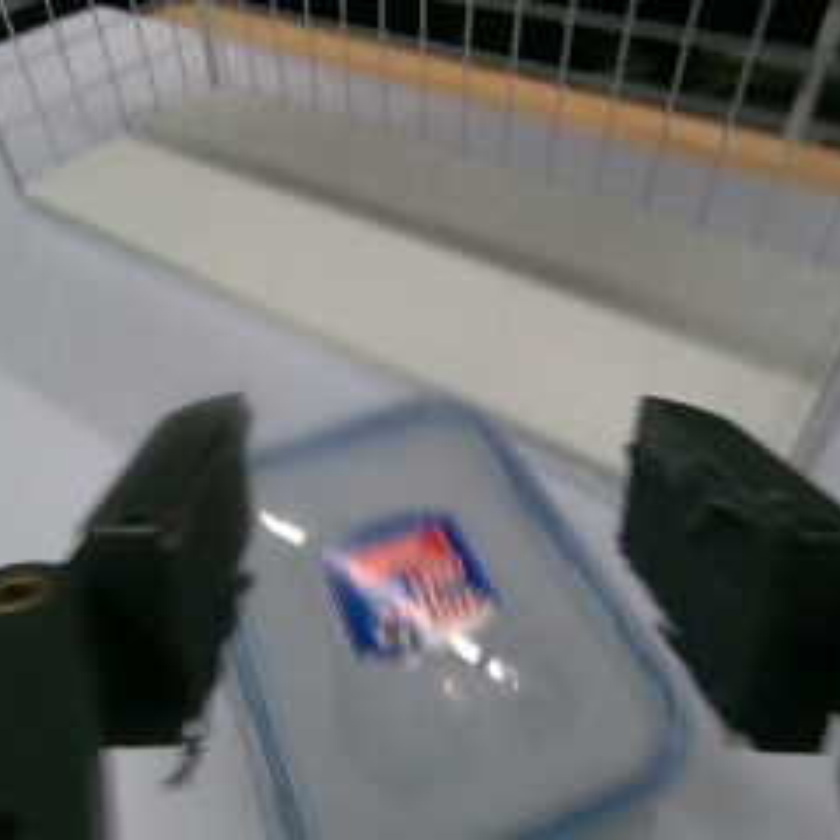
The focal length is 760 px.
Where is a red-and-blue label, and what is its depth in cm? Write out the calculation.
Location: (411, 589)
Edges: (339, 611), (473, 560)
Size in the image = sqrt((473 - 339)^2 + (611 - 560)^2) = 143 px
Actual size: about 3.5 cm
Depth = focal length * actual size / size in the image = 760 * 3.5 / 143 = 18.6 cm
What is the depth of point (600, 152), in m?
0.424
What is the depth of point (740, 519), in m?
0.074
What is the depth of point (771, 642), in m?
0.072
